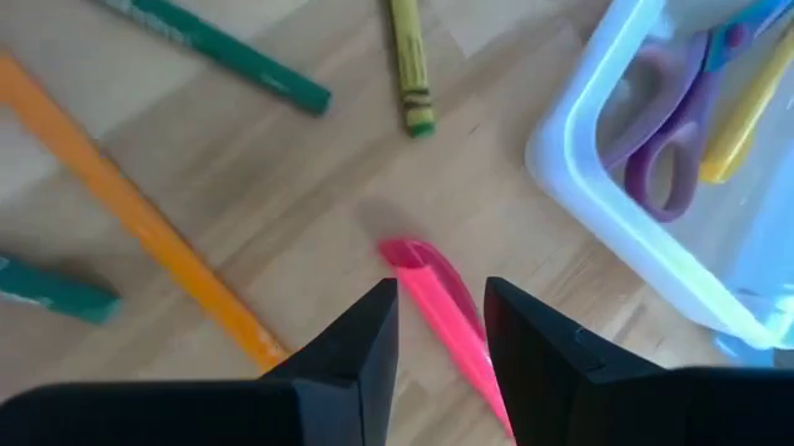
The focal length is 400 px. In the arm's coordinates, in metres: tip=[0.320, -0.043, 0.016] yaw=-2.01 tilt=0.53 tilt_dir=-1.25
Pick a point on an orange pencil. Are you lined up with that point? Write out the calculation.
Orange pencil: at (137, 217)
Going straight down, the gripper lands at: (412, 282)
Error right in the picture ≈ -0.076 m
Error up in the picture ≈ 0.019 m
Picture right, in the arm's axes = (cos(yaw), sin(yaw)) = (cos(-2.01), sin(-2.01)) = (-0.425, -0.905)
Picture up, in the arm's axes = (-sin(yaw), cos(yaw)) = (0.905, -0.425)
Move = error right · picture right + error up · picture up = -0.076 · (-0.425, -0.905) + 0.019 · (0.905, -0.425) = (0.049, 0.061) m
Goal = tip + move = (0.320, -0.043) + (0.049, 0.061) = (0.369, 0.018) m
Distance to move = √(0.049² + 0.061²) = 0.078 m
Lined up (within 0.02 m)? 0.078 ≥ 0.02, so no
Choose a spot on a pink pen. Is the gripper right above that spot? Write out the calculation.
Pink pen: at (433, 291)
Going straight down, the gripper lands at: (412, 282)
Error right in the picture ≈ 0.008 m
Error up in the picture ≈ -0.004 m
Picture right, in the arm's axes = (cos(yaw), sin(yaw)) = (cos(-2.01), sin(-2.01)) = (-0.425, -0.905)
Picture up, in the arm's axes = (-sin(yaw), cos(yaw)) = (0.905, -0.425)
Move = error right · picture right + error up · picture up = 0.008 · (-0.425, -0.905) + (-0.004) · (0.905, -0.425) = (-0.007, -0.006) m
Goal = tip + move = (0.320, -0.043) + (-0.007, -0.006) = (0.313, -0.049) m
Distance to move = √((-0.007)² + (-0.006)²) = 0.009 m
Lined up (within 0.02 m)? 0.009 < 0.02, so yes
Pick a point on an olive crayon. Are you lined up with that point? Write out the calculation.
Olive crayon: at (410, 68)
Going straight down, the gripper lands at: (412, 282)
Error right in the picture ≈ -0.001 m
Error up in the picture ≈ 0.068 m
Picture right, in the arm's axes = (cos(yaw), sin(yaw)) = (cos(-2.01), sin(-2.01)) = (-0.425, -0.905)
Picture up, in the arm's axes = (-sin(yaw), cos(yaw)) = (0.905, -0.425)
Move = error right · picture right + error up · picture up = -0.001 · (-0.425, -0.905) + 0.068 · (0.905, -0.425) = (0.062, -0.028) m
Goal = tip + move = (0.320, -0.043) + (0.062, -0.028) = (0.382, -0.071) m
Distance to move = √(0.062² + (-0.028)²) = 0.068 m
Lined up (within 0.02 m)? 0.068 ≥ 0.02, so no
